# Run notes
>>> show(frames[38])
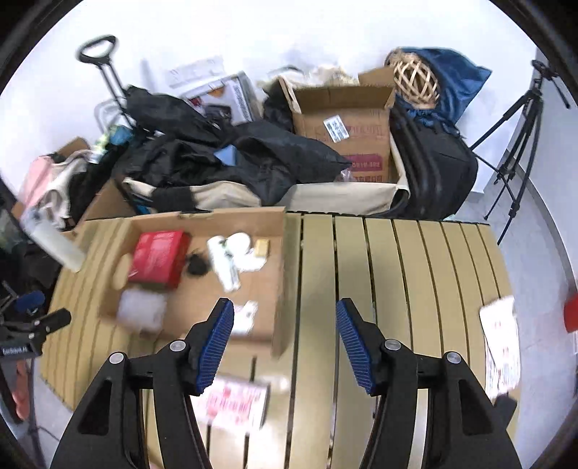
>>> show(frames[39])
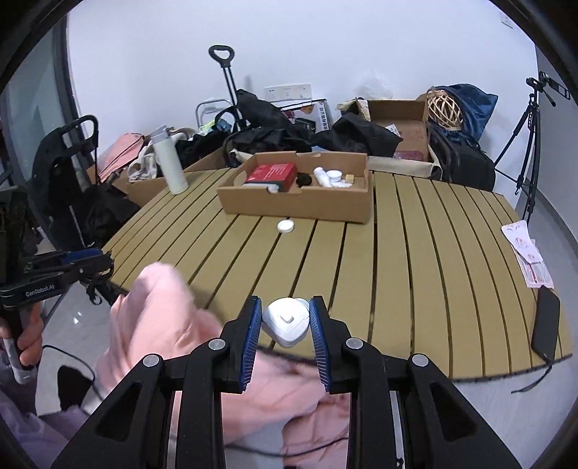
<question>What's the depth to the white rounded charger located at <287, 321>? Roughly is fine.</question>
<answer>11 cm.</answer>
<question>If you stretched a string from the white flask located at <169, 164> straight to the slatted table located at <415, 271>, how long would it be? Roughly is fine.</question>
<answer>69 cm.</answer>
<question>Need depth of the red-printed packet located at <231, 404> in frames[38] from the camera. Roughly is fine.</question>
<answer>24 cm.</answer>
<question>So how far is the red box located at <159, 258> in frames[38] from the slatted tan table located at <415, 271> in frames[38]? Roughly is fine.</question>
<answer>45 cm.</answer>
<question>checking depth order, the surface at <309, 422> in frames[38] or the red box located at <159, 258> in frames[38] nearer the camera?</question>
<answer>The surface at <309, 422> in frames[38].</answer>
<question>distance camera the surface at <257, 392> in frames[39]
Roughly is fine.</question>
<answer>19 cm.</answer>
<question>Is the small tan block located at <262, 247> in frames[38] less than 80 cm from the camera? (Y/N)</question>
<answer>Y.</answer>
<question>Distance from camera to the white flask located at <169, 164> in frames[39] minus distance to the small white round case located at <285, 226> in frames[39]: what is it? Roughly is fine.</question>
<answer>16 cm.</answer>
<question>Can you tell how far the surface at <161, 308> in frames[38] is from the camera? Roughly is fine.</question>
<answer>31 cm.</answer>
